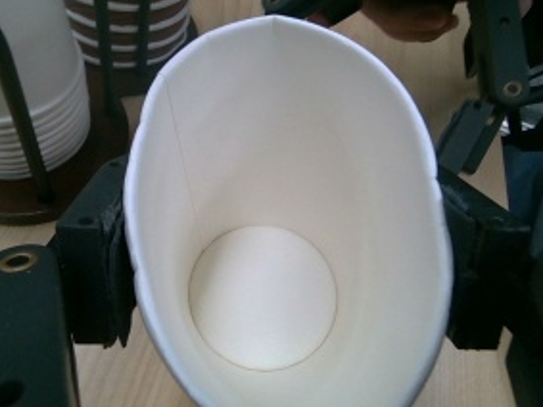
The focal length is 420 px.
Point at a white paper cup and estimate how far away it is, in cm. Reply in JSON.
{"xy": [286, 233], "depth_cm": 15.2}
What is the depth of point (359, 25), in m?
0.355
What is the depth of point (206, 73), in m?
0.091
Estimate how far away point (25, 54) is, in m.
0.162
